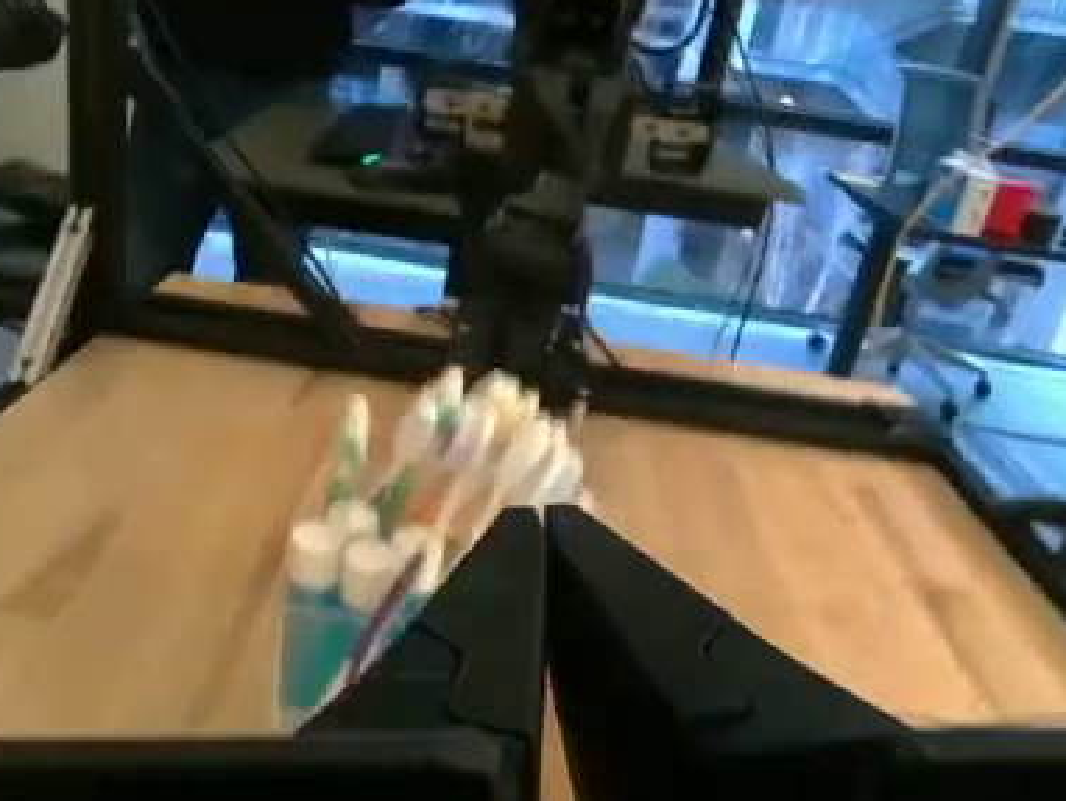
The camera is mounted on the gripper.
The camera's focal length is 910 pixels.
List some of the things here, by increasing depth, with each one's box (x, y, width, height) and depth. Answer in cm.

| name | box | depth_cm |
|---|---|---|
| white-capped small bottle | [279, 519, 70, 209] | 35.3 |
| clear plastic cup | [276, 594, 145, 137] | 35.4 |
| toothbrush | [374, 394, 64, 142] | 35.7 |
| white-capped small bottle | [340, 539, 65, 136] | 36.1 |
| black desk | [215, 95, 589, 151] | 113.7 |
| office chair | [806, 229, 240, 195] | 314.4 |

